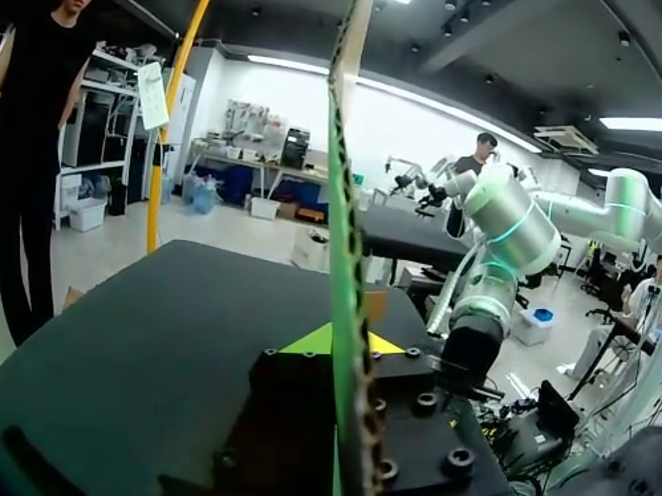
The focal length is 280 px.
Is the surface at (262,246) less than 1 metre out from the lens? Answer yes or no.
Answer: No.
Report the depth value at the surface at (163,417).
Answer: 0.237 metres.
